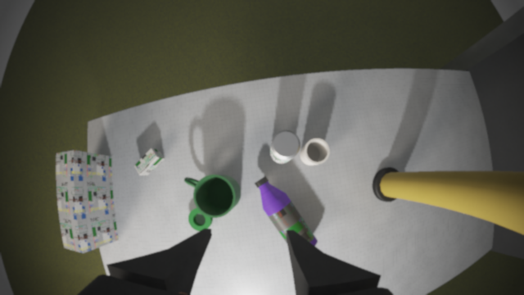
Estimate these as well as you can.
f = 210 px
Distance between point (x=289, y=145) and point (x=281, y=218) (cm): 16.1
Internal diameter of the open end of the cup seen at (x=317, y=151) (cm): 4.6
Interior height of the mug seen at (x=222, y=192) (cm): 8.9
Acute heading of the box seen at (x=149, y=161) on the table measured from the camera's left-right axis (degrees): 41
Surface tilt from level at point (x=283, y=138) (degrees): 0
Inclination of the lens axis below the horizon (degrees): 82
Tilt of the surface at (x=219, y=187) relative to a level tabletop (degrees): 0
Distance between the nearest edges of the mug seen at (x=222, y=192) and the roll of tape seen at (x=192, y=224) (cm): 1.4
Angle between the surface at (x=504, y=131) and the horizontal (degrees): 90
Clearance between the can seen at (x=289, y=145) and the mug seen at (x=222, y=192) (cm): 10.0
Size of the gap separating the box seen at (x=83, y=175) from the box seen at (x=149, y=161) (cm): 11.5
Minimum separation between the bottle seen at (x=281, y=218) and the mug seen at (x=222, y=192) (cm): 3.7
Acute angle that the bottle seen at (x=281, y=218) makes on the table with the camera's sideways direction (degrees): 56
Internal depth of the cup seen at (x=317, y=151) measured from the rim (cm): 6.6
